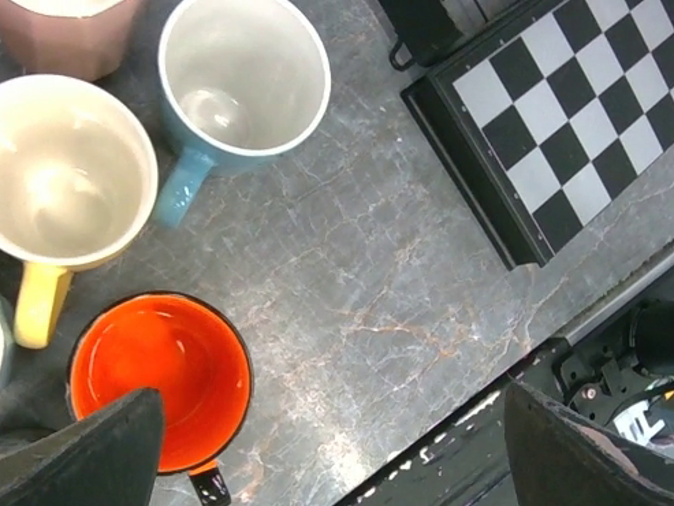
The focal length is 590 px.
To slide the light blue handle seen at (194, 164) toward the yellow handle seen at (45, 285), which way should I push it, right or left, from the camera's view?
Left
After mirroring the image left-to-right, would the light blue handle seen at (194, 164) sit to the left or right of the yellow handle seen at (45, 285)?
Left
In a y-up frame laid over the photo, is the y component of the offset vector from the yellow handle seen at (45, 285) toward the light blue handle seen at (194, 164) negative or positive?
Positive
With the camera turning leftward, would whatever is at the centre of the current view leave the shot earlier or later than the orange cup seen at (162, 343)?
Earlier
